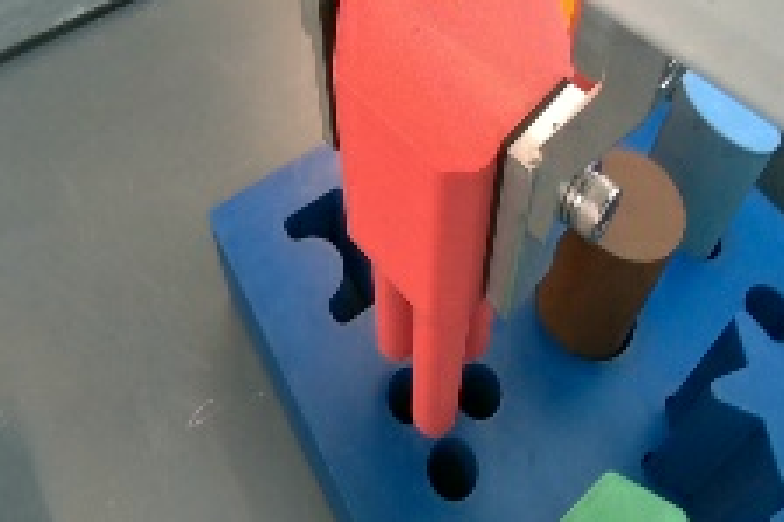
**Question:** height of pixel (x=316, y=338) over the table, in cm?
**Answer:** around 5.0 centimetres

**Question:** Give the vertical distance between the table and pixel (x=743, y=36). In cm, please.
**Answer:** around 20.2 centimetres

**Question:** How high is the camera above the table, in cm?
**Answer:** around 24.0 centimetres

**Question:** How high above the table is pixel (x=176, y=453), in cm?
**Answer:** around 0.0 centimetres

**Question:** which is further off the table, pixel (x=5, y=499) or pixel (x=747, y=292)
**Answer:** pixel (x=747, y=292)

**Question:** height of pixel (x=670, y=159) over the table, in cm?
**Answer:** around 7.7 centimetres

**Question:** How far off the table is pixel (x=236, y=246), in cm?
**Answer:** around 5.0 centimetres

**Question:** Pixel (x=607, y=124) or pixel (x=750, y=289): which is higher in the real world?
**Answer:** pixel (x=607, y=124)

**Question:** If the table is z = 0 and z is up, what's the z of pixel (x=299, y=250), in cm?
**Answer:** around 5.0 centimetres

